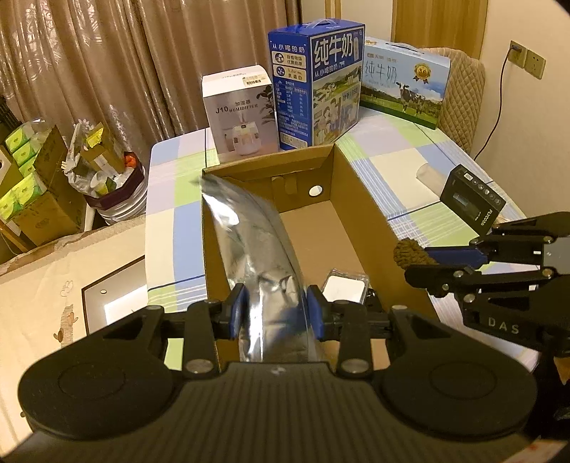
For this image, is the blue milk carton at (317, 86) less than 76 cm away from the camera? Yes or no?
Yes
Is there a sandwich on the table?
No, there isn't.
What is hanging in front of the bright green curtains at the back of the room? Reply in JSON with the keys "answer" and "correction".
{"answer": null, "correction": "The curtains are brown, not bright green, and nothing can be seen hanging in front of them."}
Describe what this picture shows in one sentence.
A black robotic gripper is over an open brown box on a white table, with several product boxes standing behind it and brown curtains in the background.
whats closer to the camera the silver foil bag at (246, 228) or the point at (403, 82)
The silver foil bag
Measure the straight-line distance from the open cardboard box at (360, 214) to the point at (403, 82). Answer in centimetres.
48.8 cm
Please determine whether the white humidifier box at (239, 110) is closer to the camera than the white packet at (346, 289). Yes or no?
No
